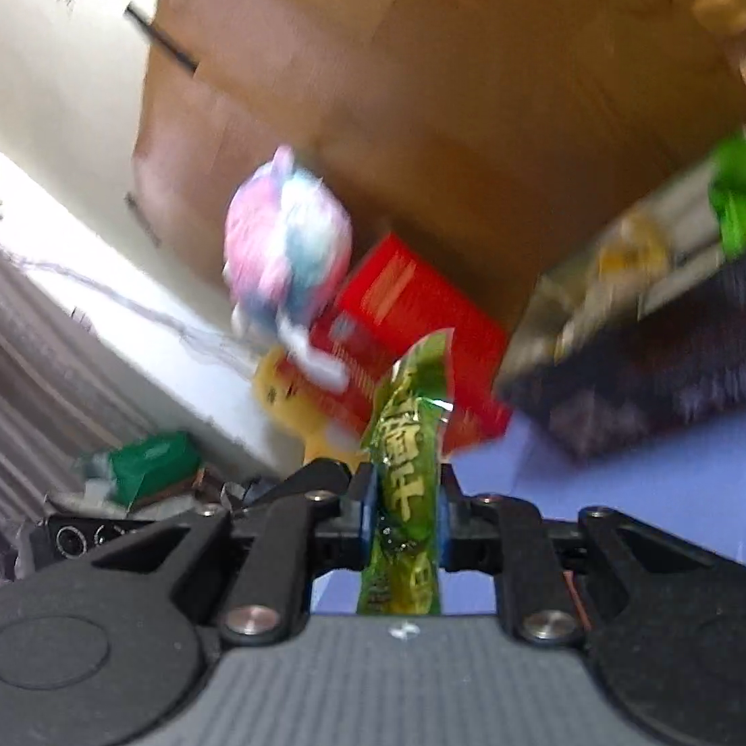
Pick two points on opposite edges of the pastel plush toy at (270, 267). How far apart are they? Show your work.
True size ≈ 11.4 cm
Edge pixels: (225, 266), (346, 270)
Apparent size = sqrt((346 - 225)^2 + (270 - 266)^2) = 121 px
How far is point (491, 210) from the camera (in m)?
0.44
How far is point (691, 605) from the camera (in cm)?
5.3
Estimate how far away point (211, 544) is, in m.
0.08
